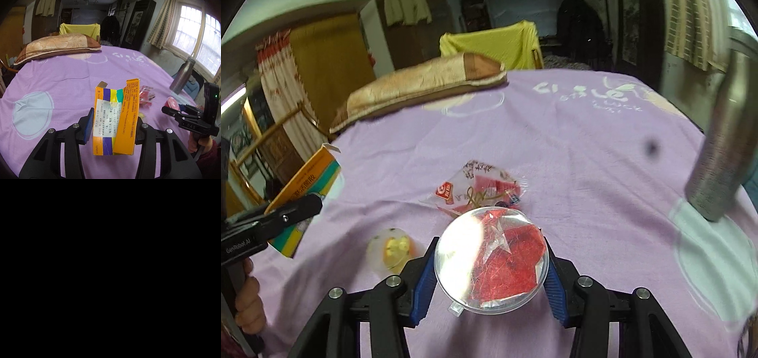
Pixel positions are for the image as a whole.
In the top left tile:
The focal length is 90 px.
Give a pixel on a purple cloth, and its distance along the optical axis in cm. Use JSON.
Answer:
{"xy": [68, 85], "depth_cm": 25.1}

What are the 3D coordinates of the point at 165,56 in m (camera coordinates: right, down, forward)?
(0.939, -0.548, 1.169)

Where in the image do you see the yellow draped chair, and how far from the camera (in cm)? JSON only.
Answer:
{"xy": [80, 30], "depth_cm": 91.1}

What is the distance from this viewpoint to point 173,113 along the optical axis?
0.148m

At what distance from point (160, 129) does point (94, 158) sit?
7.47 inches

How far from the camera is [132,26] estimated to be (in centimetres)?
155.8

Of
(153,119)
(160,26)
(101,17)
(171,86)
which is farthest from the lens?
(101,17)

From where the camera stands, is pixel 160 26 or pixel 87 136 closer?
pixel 87 136

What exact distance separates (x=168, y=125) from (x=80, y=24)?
516.7cm

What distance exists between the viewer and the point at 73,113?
0.607ft

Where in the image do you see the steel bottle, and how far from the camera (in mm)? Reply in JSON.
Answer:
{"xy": [182, 77], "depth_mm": 304}

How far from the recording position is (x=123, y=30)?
1.953 m

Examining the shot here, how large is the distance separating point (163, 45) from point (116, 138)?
5.278ft

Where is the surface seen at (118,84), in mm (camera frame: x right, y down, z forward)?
(30, -14, 310)

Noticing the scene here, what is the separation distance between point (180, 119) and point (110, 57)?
0.488m

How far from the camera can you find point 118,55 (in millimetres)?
556

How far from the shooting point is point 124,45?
6.301 feet

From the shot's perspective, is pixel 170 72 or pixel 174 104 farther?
pixel 170 72

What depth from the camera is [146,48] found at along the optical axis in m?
1.568

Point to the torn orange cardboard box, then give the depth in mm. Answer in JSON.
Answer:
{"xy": [114, 121], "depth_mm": 105}

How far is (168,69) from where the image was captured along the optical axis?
1.148m
